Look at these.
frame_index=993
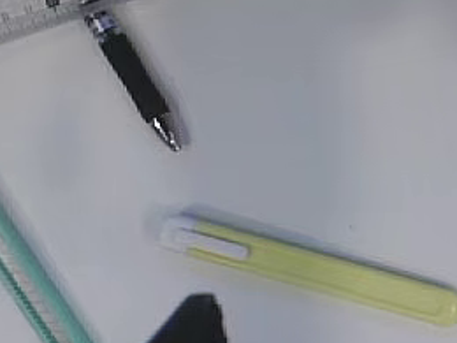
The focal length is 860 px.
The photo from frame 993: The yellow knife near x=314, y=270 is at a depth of 35.5 centimetres.
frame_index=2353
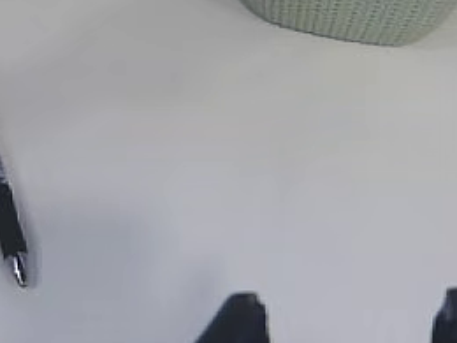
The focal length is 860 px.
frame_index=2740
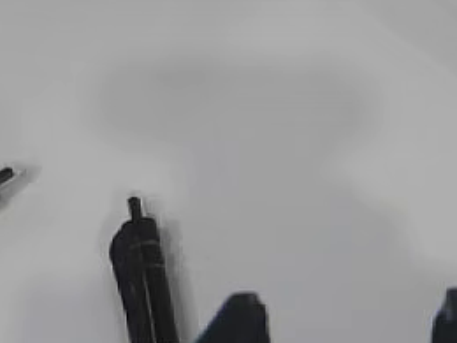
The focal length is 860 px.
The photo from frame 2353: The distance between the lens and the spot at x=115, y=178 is 46.4 centimetres.
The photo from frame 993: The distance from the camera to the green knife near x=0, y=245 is 38.4 centimetres.
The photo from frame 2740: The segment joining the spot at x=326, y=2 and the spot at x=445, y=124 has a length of 6.7 centimetres.
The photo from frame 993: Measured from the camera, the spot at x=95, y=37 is 37.8 centimetres away.
